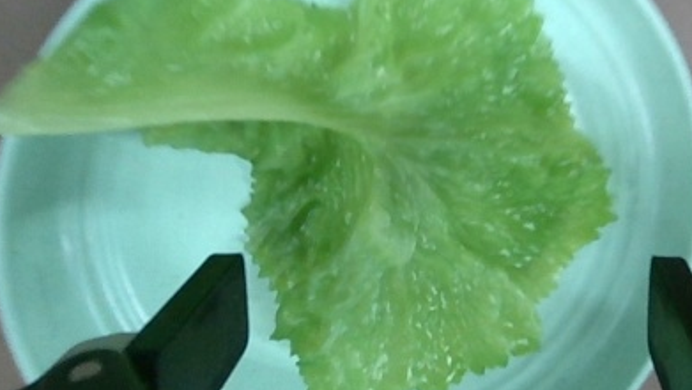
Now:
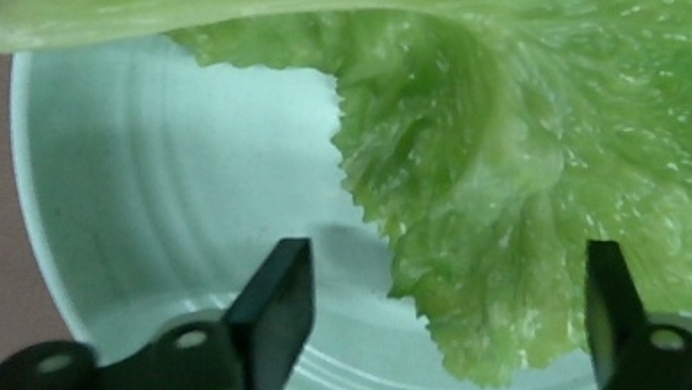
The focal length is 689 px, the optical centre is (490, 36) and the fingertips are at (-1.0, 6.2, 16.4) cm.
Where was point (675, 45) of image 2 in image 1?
[509, 165]
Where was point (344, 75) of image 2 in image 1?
[258, 163]
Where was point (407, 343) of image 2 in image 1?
[280, 377]
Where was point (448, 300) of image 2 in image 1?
[316, 344]
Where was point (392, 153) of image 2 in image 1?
[287, 225]
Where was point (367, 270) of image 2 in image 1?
[256, 315]
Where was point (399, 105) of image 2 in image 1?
[298, 188]
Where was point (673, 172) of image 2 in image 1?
[504, 258]
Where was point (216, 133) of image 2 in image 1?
[149, 197]
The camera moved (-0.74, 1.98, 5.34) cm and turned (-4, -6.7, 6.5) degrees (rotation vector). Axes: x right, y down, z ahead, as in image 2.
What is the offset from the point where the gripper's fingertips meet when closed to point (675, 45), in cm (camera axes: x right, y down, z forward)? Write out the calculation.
Same point in image 1: (509, 165)
Lens distortion: small
With the camera's turn undone = (509, 165) rotated by (4, 6.7, -6.5) degrees = (601, 109)
Shift in x = 601 - 675 = -74 px
Pixels from centre = 601 - 490 = 111 px
Depth = (focal length × move right - pixels from centre × move ahead) / shift = (689 × (-0.74) - 111 × 5.34) / (-74) = (-509.86 - 592.74) / (-74) = -1102.6 / (-74) = 14.9 cm
Right of the camera = (x - centre x) × depth / focal length = (675 - 490) × 14.9 / 689 = 4.0 cm
Down from the camera = (y - centre y) × depth / focal length = (45 - 36) × 14.9 / 689 = 0.2 cm
From the fingertips = (right, down, depth) - fingertips = (4.0, 0.2, 14.9) - (-1.0, 6.2, 16.4) = (5.0, -6.0, -1.5) cm
If I closed now, would that point be between the fingertips? no
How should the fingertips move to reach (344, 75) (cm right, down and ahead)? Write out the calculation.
Same point in image 1: (258, 163)
Lens distortion: small
With the camera's turn undone = (258, 163) rotated by (4, 6.7, -6.5) degrees = (359, 131)
Shift in y = 131 - 75 = 56 px
Pixels from centre = 131 - 36 = 95 px
Depth = (focal length × move down - pixels from centre × move ahead) / shift = (689 × 1.98 - 95 × 5.34) / 56 = (1364.22 - 507.3) / 56 = 856.92 / 56 = 15.3 cm
Right of the camera = (x - centre x) × depth / focal length = (344 - 490) × 15.3 / 689 = -3.2 cm
Down from the camera = (y - centre y) × depth / focal length = (75 - 36) × 15.3 / 689 = 0.9 cm
From the fingertips = (right, down, depth) - fingertips = (-3.2, 0.9, 15.3) - (-1.0, 6.2, 16.4) = (-2.2, -5.3, -1.1) cm
If I closed now, would that point be between the fingertips? no
